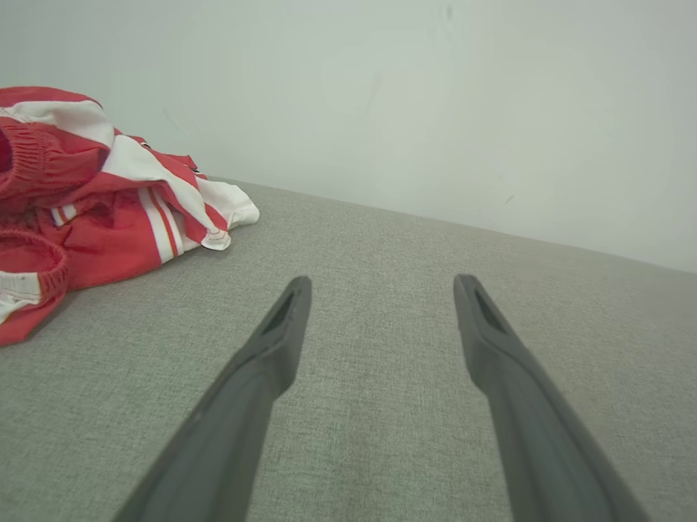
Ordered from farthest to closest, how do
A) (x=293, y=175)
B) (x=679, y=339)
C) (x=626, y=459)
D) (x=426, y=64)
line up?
1. (x=293, y=175)
2. (x=426, y=64)
3. (x=679, y=339)
4. (x=626, y=459)

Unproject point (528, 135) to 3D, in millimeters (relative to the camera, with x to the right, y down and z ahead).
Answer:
(299, -210, 569)

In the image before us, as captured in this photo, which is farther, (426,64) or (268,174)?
(268,174)

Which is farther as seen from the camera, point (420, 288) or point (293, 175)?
point (293, 175)

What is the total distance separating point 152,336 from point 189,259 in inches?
3.50

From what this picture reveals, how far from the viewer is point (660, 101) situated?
1.697 ft

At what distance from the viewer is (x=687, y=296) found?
1.292 feet

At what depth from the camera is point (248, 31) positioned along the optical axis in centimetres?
54.8

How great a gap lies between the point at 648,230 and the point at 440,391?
653 mm

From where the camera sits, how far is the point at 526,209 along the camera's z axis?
2.071 feet

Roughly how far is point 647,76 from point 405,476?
2.200 feet

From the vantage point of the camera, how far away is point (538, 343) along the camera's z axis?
0.918 ft

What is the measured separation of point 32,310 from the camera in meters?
0.234

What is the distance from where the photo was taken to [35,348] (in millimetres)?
227

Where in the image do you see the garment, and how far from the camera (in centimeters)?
(51, 209), 27.6 centimeters

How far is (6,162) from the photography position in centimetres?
24.8

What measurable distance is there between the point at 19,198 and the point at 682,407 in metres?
0.510

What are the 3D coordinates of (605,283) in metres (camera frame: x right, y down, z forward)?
(0.303, 0.026, 0.388)
